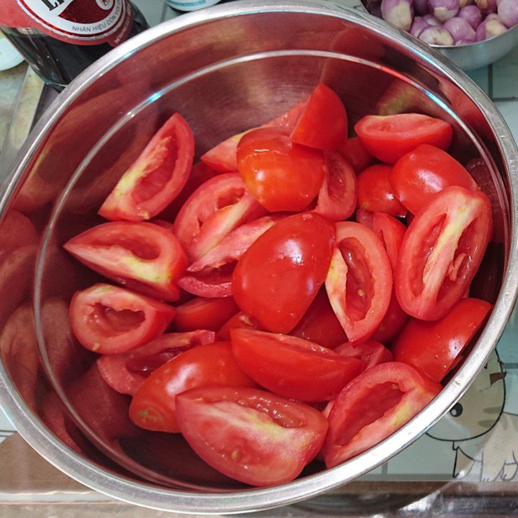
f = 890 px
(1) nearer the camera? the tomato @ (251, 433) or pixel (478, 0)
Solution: tomato @ (251, 433)
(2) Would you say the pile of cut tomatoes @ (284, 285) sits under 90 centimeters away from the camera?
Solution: yes
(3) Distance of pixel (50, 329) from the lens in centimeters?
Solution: 41.0
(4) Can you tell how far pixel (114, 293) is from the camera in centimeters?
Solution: 40.8
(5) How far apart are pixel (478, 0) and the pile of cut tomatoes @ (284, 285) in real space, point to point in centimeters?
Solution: 19.5
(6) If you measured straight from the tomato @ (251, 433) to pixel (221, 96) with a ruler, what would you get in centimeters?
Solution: 17.9
